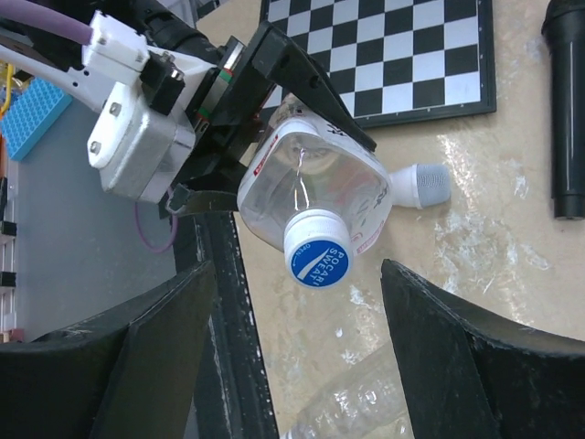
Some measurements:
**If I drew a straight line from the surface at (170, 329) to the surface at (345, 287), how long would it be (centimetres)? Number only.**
34.2

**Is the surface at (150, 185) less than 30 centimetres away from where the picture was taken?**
yes

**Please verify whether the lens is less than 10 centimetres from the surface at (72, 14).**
no

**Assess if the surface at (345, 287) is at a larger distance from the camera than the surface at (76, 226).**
no

